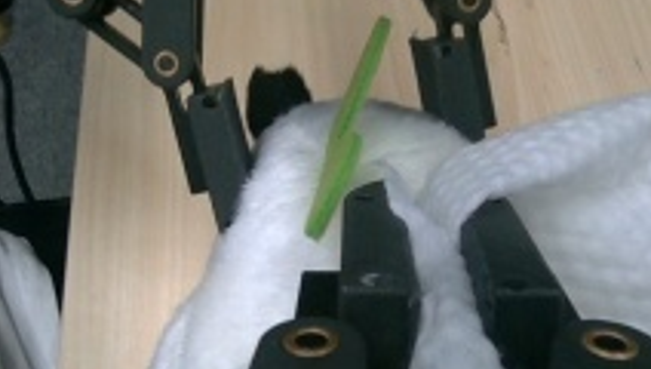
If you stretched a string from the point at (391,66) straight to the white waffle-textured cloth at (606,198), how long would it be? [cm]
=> It comes to 32.1 centimeters.
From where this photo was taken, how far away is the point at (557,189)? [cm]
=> About 10.8 centimeters from the camera.
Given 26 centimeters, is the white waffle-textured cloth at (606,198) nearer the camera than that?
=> yes
